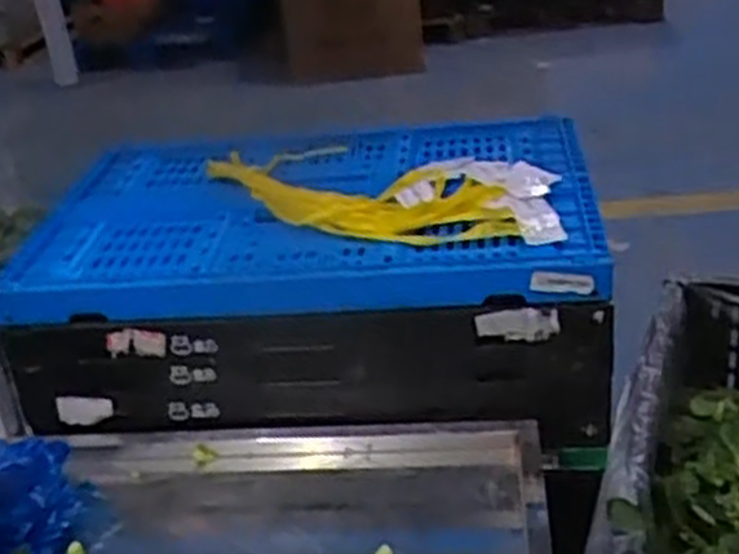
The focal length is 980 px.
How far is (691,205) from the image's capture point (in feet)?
8.577

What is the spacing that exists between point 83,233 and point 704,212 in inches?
79.40

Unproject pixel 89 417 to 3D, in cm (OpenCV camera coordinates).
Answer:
(-28.0, 14.1, 97.3)

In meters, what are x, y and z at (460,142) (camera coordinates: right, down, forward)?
(0.102, -0.150, 1.105)

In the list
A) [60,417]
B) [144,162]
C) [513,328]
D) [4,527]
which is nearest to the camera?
[4,527]

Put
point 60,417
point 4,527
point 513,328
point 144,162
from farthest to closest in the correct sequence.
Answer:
point 144,162 > point 60,417 > point 513,328 > point 4,527

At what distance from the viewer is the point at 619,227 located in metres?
2.597

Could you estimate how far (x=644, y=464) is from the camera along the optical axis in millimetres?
891

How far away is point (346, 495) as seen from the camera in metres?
0.974

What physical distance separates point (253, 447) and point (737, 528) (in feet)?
1.498

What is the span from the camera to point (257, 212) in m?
1.015

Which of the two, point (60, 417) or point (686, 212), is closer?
point (60, 417)

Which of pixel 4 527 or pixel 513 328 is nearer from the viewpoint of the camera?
pixel 4 527

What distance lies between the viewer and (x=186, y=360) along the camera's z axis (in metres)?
0.921

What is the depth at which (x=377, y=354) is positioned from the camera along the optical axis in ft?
2.972

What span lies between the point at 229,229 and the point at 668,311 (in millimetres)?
485

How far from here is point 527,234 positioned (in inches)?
35.71

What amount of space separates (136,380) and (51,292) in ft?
0.379

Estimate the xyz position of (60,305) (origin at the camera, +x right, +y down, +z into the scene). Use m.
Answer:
(-0.289, 0.027, 0.910)

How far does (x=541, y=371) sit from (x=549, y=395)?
0.029 m

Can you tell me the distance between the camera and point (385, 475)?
3.104 ft

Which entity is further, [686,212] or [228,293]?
[686,212]

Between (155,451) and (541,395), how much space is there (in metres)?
0.372
